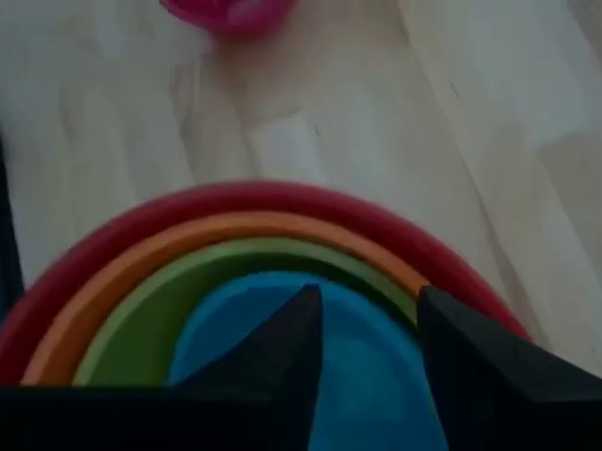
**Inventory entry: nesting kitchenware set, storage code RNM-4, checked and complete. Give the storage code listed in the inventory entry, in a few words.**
Storage code RNM-4

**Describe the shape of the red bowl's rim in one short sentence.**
The visible part of the red rim is a rounded, curved arc.

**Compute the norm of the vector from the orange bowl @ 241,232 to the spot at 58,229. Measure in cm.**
21.2 centimeters

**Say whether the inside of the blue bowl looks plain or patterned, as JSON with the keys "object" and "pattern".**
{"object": "blue bowl", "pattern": "plain"}

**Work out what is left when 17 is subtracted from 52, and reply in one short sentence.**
Subtracting 17 from 52 leaves 35.

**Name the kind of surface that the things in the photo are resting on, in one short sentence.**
They are resting on a pale wooden surface.

